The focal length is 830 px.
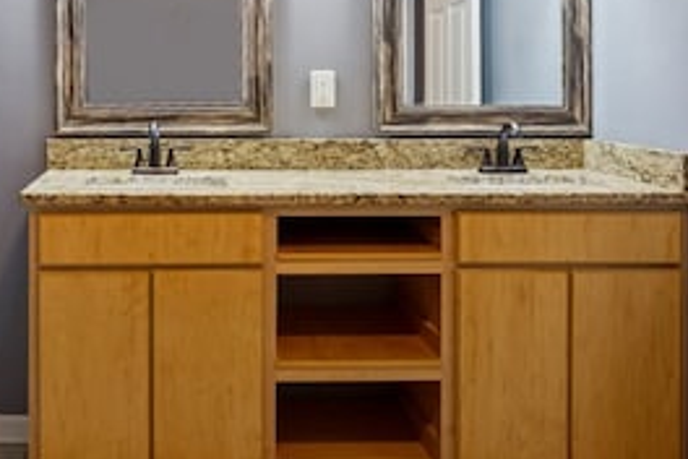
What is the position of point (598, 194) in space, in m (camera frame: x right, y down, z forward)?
(0.66, -0.11, 2.40)

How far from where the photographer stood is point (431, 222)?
245 cm

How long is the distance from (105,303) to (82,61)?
87 cm

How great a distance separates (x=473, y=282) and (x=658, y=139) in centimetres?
71

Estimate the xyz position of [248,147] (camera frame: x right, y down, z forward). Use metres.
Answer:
(-0.32, -0.27, 2.73)

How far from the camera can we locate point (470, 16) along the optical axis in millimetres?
2816

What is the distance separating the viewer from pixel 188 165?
270 cm

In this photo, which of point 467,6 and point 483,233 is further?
point 467,6

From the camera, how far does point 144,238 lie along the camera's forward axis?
2.19 metres

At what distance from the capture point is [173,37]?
264 centimetres

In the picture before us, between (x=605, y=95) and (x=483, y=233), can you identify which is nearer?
(x=483, y=233)

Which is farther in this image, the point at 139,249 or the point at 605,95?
the point at 605,95

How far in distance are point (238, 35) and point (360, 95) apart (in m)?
0.46

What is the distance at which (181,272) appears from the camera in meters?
2.22

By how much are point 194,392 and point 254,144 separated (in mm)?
848

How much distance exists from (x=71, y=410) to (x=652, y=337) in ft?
5.15

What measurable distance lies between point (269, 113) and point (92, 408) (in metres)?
1.09

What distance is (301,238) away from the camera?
2538mm

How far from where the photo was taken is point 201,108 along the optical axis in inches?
106

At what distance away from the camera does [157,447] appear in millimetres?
2278

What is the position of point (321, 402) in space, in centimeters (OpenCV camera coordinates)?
(-9, 55, 285)
